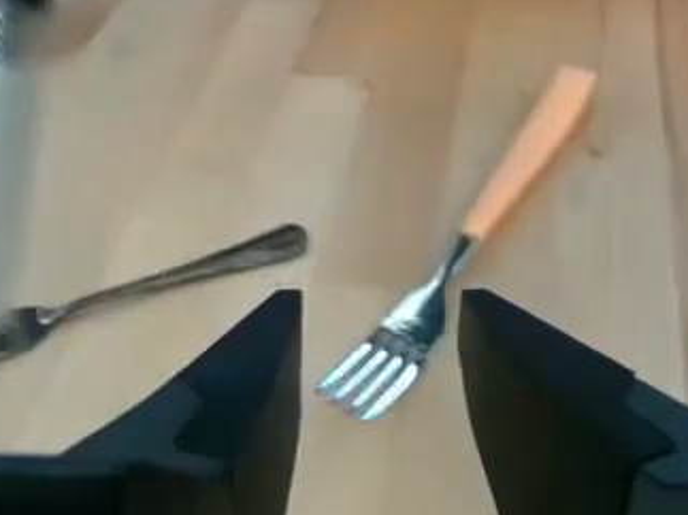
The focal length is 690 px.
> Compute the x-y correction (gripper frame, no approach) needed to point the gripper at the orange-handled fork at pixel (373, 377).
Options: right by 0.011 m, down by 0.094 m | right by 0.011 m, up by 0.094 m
right by 0.011 m, down by 0.094 m
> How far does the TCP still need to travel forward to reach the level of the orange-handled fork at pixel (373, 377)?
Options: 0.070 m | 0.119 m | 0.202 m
0.119 m
